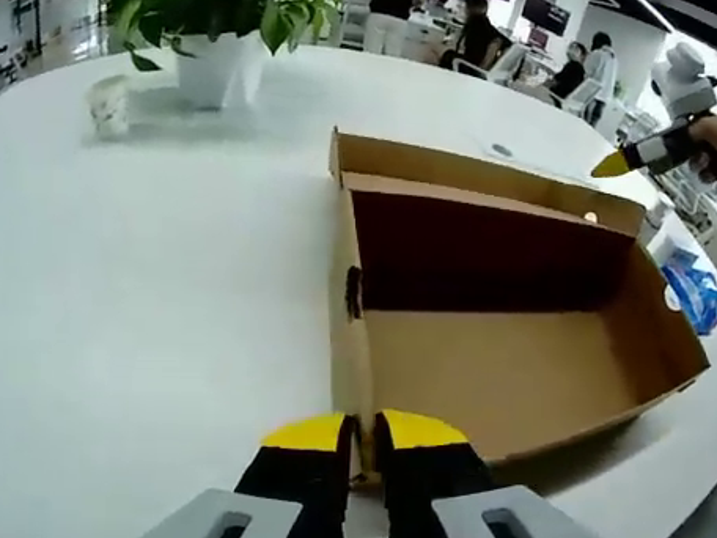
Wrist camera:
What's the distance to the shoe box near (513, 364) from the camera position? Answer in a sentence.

It's about 21.7 cm away.

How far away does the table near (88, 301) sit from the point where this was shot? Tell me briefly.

Around 20.0 cm.

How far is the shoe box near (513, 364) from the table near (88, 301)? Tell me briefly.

Close to 33.2 cm.

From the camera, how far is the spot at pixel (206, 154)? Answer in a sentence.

It's 35.1 cm away.

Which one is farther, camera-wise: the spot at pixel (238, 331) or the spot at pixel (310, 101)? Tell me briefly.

Probably the spot at pixel (310, 101).

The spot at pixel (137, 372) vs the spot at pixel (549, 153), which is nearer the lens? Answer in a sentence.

I'd say the spot at pixel (137, 372).

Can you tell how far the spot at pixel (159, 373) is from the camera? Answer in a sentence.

It's roughly 18.2 cm from the lens.

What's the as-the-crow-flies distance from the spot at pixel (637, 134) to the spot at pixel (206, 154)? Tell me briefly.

Looks like 518.5 cm.

